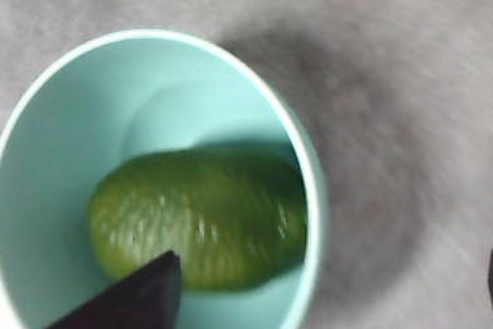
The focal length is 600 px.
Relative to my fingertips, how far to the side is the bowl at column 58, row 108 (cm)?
left 9.8cm
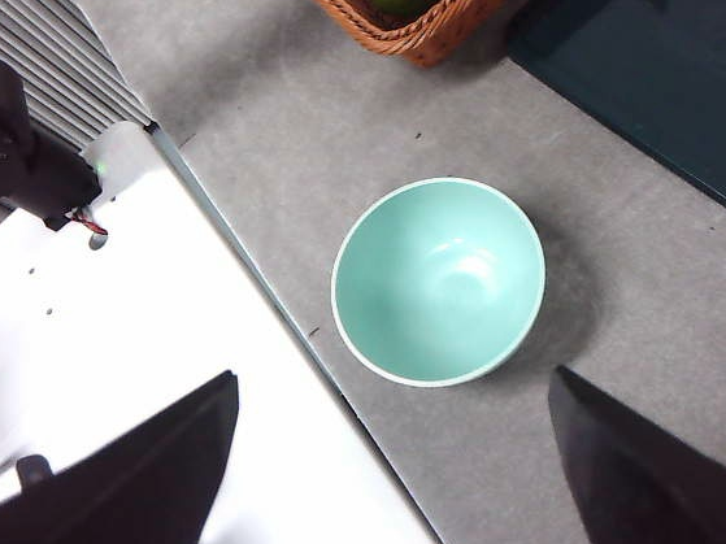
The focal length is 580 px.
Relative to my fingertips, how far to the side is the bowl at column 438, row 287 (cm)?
right 2.8cm
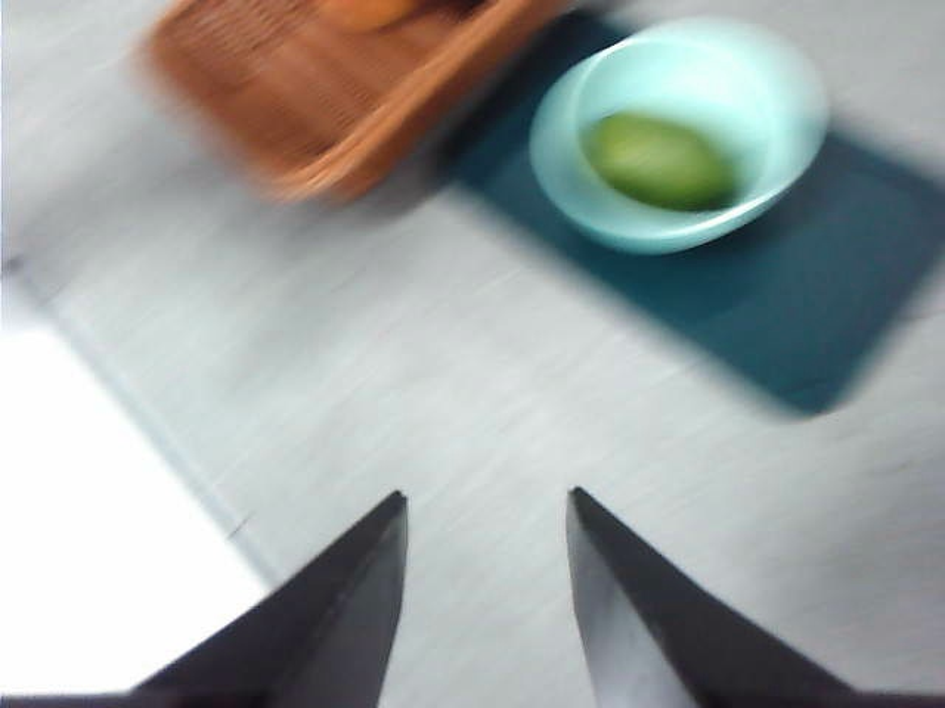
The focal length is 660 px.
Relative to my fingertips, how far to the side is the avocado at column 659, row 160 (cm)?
right 8.7cm
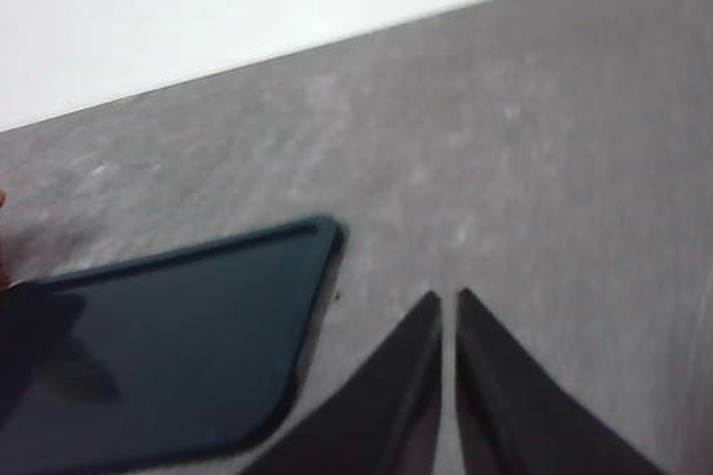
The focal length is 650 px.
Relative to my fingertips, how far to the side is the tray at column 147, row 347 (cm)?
left 16.4cm
